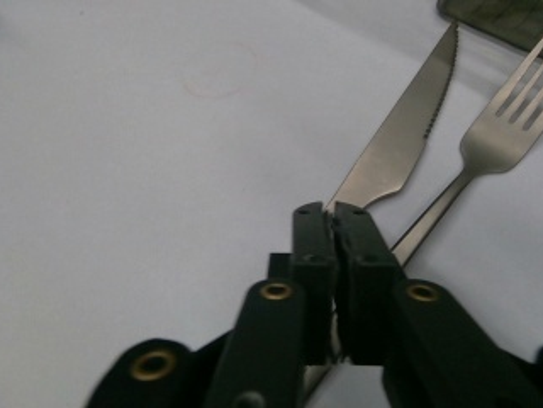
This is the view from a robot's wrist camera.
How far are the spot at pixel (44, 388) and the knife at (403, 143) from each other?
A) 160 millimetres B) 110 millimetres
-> A
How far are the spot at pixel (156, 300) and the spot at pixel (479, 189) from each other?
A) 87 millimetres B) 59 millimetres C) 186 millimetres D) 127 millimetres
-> D
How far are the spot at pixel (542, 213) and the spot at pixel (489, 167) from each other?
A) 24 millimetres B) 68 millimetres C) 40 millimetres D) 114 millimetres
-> A
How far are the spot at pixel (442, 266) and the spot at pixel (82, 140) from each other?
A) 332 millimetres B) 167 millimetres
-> B
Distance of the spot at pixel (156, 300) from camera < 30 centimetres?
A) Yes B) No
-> A
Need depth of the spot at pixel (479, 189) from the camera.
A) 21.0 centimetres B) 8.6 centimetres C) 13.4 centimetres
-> C
